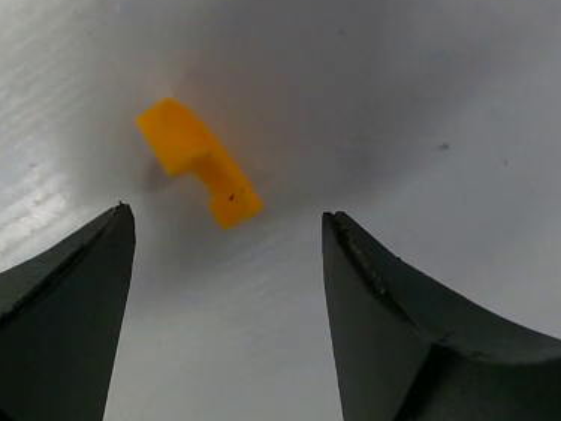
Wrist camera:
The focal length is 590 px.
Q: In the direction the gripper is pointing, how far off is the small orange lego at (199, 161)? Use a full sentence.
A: To be level with the small orange lego at (199, 161), the gripper must still advance 1.5 cm.
